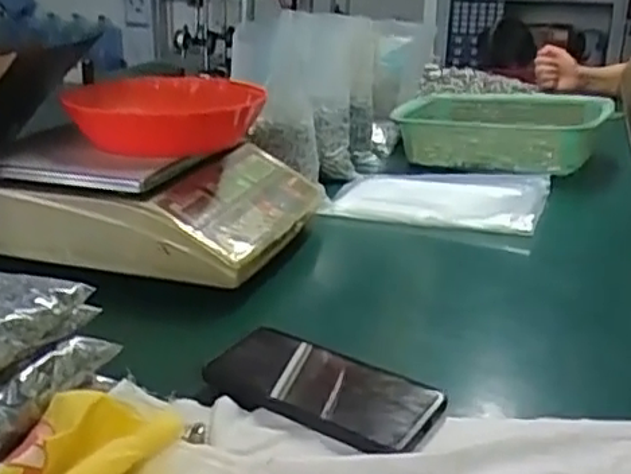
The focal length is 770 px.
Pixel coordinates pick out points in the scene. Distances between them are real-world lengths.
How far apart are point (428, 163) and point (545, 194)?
0.217 meters

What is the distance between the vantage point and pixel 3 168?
2.356ft

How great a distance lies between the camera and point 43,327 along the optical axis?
47.5 centimetres

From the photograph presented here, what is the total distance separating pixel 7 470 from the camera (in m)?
0.389

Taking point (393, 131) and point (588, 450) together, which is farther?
point (393, 131)

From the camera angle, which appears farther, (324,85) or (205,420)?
(324,85)

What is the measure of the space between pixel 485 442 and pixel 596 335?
8.61 inches

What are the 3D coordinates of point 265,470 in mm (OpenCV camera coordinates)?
(-29, 136, 447)

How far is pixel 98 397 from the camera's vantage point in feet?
1.476

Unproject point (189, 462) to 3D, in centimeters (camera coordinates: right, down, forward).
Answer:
(-7.5, 13.3, 45.1)

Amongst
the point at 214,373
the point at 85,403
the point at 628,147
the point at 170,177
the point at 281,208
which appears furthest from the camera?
the point at 628,147

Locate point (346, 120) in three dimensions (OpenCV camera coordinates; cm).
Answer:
(4.4, -16.6, 109.8)

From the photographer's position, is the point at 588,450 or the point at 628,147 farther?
the point at 628,147

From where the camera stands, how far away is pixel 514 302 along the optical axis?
705 millimetres

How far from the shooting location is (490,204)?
94.1 cm

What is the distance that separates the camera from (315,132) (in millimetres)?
1010

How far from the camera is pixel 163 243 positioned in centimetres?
68.4

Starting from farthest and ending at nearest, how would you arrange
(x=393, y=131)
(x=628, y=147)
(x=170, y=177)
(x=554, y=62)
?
1. (x=554, y=62)
2. (x=393, y=131)
3. (x=628, y=147)
4. (x=170, y=177)

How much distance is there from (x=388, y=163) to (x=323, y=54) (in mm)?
224

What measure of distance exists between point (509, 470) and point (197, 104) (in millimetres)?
549

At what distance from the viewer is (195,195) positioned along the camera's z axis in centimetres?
73.5

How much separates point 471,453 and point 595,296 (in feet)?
1.016
